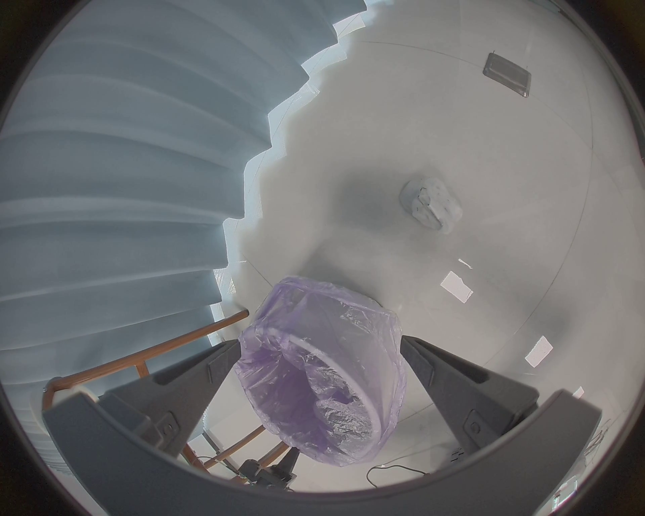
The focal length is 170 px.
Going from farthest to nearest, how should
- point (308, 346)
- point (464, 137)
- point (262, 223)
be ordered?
point (262, 223) > point (464, 137) > point (308, 346)

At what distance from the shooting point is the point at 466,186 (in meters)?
0.24

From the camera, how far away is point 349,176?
1.159 feet

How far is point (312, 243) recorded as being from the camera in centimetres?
42.0

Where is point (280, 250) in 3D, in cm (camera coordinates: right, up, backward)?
(-11.6, 2.3, -47.4)

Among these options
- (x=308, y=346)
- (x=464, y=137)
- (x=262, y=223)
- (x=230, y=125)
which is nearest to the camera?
(x=308, y=346)

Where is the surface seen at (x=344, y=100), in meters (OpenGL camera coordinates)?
(0.054, 0.375, -0.326)

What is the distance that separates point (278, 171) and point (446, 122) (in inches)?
16.32

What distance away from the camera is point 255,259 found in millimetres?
532

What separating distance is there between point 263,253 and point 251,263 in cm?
7.0

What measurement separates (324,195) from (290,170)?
13.0 cm

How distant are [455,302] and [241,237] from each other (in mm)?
613

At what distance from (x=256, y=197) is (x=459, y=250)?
534 mm

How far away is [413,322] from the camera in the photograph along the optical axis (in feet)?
1.05

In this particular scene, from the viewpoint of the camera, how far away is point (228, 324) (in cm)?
50.1

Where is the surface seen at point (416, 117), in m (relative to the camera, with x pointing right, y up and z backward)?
(0.190, 0.283, -0.264)

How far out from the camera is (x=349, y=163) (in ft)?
1.14

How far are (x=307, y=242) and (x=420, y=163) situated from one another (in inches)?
11.84

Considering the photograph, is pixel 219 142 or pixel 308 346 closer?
pixel 308 346

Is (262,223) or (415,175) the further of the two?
(262,223)

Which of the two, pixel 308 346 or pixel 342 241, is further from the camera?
pixel 342 241

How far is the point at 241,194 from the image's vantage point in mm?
477

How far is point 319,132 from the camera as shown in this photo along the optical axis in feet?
1.21
